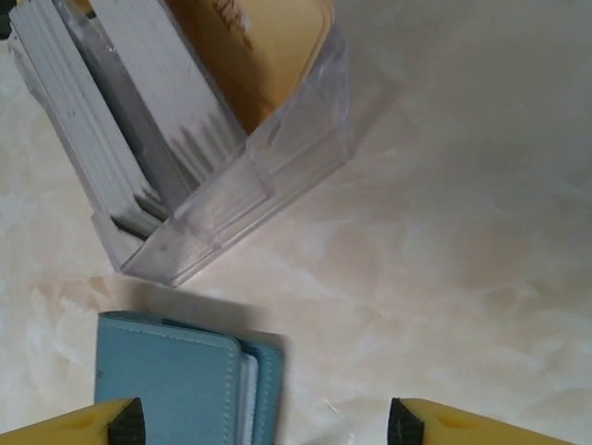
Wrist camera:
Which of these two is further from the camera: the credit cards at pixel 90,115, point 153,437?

point 153,437

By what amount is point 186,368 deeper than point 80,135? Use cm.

3.2

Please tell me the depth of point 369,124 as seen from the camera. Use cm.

16.5

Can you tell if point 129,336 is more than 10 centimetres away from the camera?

yes

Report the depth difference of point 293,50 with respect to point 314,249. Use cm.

-6.2

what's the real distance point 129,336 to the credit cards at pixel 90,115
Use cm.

8.9

